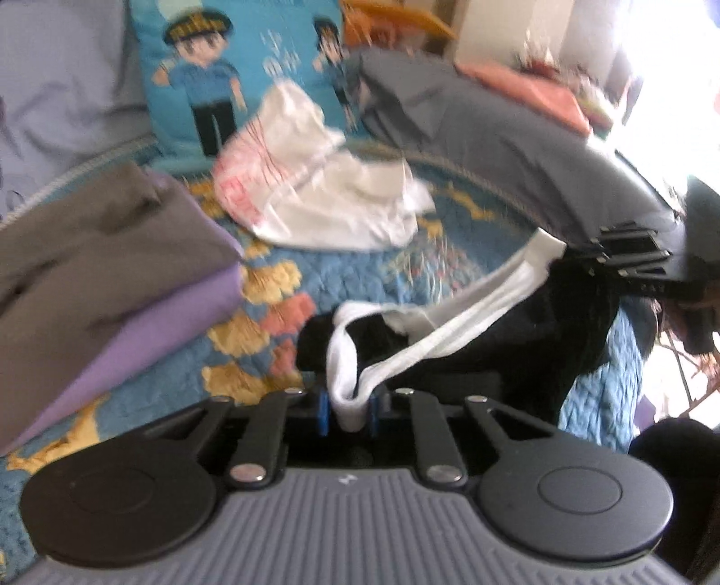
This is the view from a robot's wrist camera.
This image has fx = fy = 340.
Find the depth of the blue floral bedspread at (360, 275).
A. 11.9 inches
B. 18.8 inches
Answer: A
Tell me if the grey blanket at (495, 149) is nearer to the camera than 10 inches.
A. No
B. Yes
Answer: A
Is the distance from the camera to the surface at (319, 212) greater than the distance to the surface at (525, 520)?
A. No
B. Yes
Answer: B
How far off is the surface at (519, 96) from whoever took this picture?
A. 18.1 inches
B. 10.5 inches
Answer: A
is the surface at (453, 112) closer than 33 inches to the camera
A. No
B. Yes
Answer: B
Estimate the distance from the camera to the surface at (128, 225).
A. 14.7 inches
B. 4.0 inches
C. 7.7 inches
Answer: C
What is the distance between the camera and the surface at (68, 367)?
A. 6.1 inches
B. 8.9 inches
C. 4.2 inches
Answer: A
